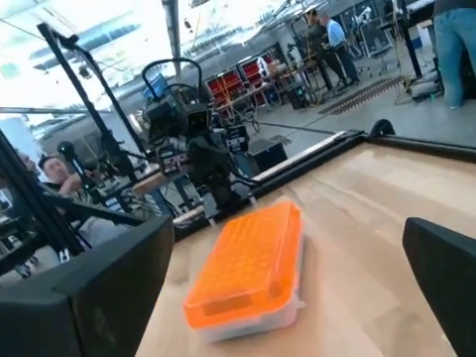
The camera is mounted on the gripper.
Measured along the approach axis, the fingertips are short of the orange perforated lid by 7.9 inches.
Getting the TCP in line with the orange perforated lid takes 1.0 inches to the left and 7.2 inches down.
